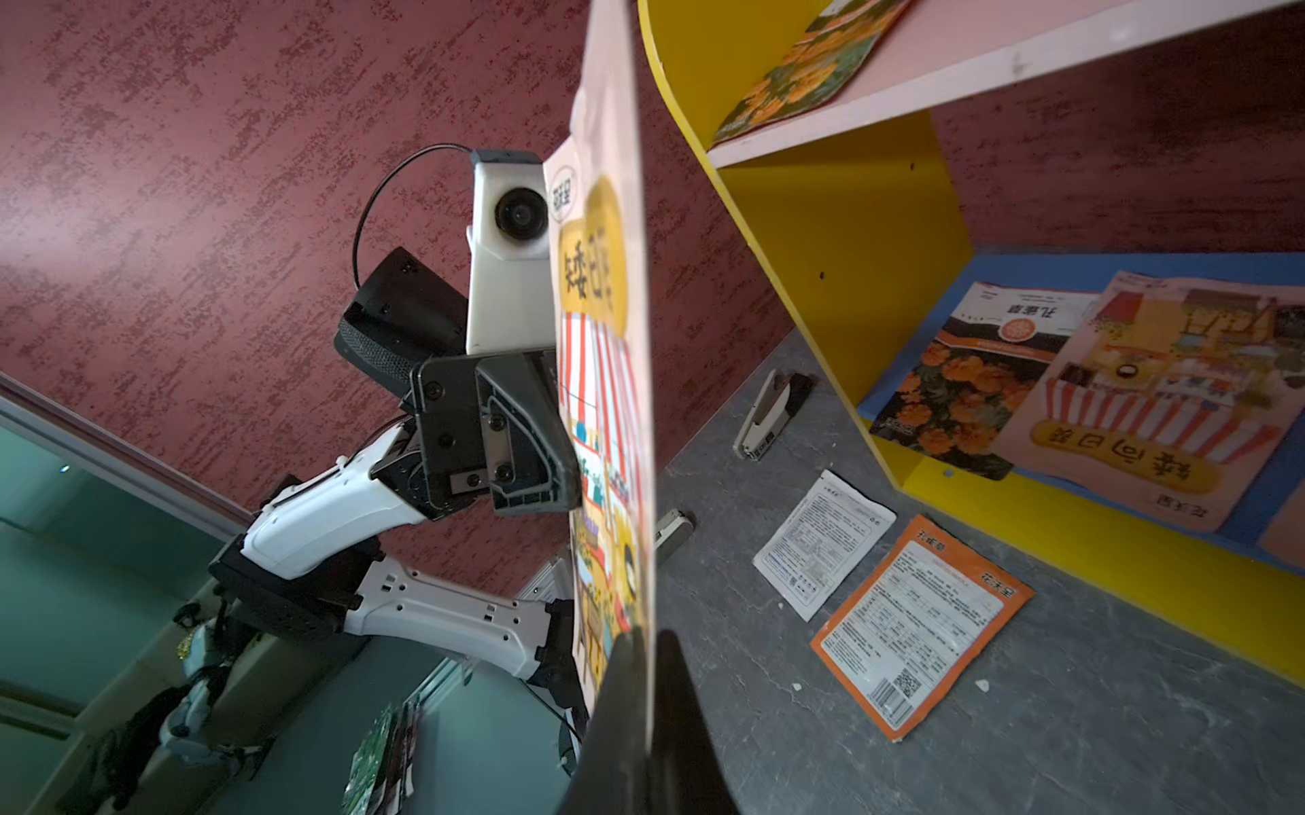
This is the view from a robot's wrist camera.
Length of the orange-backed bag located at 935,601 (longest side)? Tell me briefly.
The span of the orange-backed bag located at 935,601 along its longest direction is 16.9 cm.
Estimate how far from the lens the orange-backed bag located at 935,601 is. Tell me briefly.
In camera coordinates, the orange-backed bag located at 935,601 has a depth of 42.5 cm.
